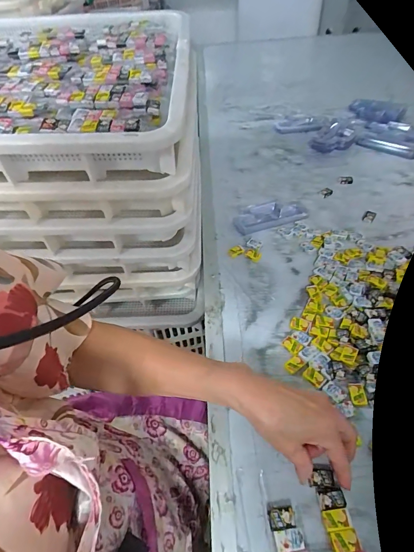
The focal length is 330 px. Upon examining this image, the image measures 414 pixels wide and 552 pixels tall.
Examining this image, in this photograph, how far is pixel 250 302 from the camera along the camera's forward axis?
20.41 inches

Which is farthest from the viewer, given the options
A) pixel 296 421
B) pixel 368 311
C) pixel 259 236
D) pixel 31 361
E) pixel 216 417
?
pixel 259 236

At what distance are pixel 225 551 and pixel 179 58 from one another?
2.150 ft

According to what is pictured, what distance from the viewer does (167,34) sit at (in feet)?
2.05

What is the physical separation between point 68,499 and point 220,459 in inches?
7.74

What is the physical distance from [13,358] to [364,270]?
1.618ft

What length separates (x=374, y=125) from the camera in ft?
2.75

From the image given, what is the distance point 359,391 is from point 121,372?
285 millimetres

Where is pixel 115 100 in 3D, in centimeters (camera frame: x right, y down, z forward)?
(-12.0, -22.9, 43.6)

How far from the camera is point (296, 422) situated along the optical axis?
317 mm

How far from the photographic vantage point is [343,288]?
1.672 feet

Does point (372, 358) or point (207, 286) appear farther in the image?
point (207, 286)

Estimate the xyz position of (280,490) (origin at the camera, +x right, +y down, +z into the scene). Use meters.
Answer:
(0.077, 0.225, 0.350)

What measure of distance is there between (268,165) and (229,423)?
1.979 feet

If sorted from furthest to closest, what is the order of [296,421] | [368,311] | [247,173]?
[247,173] → [368,311] → [296,421]

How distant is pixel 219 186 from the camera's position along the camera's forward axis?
2.458 ft

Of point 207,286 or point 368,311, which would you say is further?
point 207,286

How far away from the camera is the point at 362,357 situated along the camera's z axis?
43.2cm

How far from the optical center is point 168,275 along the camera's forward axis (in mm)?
561

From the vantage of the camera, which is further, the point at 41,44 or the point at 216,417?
the point at 41,44

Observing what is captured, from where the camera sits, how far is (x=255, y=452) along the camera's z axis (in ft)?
1.23

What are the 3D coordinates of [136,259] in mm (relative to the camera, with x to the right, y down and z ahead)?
(-109, -25, 517)

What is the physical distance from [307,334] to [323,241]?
0.20 m
